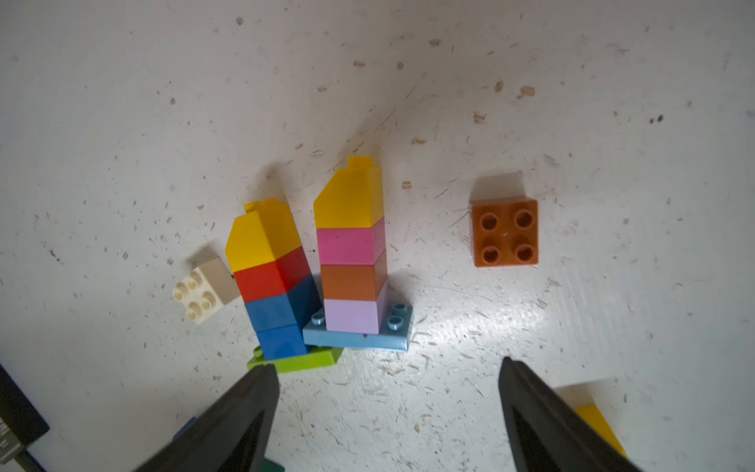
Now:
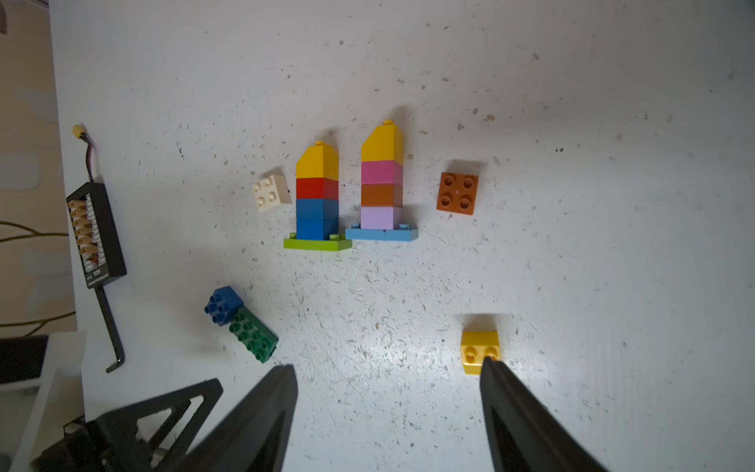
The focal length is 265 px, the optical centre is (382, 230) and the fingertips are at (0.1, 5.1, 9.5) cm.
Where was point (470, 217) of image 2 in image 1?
[532, 264]
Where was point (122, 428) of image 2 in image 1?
out of view
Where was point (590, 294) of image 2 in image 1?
[734, 330]
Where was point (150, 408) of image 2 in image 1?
out of view
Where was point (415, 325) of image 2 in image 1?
[472, 418]
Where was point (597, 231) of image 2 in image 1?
[734, 234]
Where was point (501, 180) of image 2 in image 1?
[564, 190]
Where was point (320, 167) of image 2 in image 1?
[265, 245]
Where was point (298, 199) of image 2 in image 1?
[247, 303]
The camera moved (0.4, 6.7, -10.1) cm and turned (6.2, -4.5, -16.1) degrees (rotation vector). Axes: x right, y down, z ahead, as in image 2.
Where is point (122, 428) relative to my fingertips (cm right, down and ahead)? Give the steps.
Match in image 1: out of view, so can't triangulate
Estimated depth ≈ 19.4 cm
Right of the camera ≈ -19.2 cm
Down from the camera ≈ 13.5 cm
From the fingertips = (right, down, depth) − fingertips = (-19.2, 13.5, 19.4) − (0.1, 5.1, 9.5) = (-19.3, 8.4, 9.9) cm
If I closed now, would that point be between the fingertips? no
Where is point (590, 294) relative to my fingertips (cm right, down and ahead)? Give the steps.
Match in image 1: (734, 330)
Lens distortion: small
Corrected for the turn = (734, 330) rotated by (-6.2, 4.5, 16.1) degrees = (773, 497)
Shift in y = 497 − 294 = 203 px
Pixels from centre = 497 − 230 = 267 px
Depth = (focal length × move down − pixels from centre × move ahead) ÷ shift = (265 × 6.7 − 267 × (-10.1)) ÷ 203 = (1775.5 − (-2696.7)) ÷ 203 = 4472.2 ÷ 203 = 22.0 cm
Right of the camera ≈ 17.2 cm
Down from the camera ≈ 5.0 cm
From the fingertips = (right, down, depth) − fingertips = (17.2, 5.0, 22.0) − (0.1, 5.1, 9.5) = (17.1, -0.1, 12.5) cm
If I closed now, would that point be between the fingertips? no
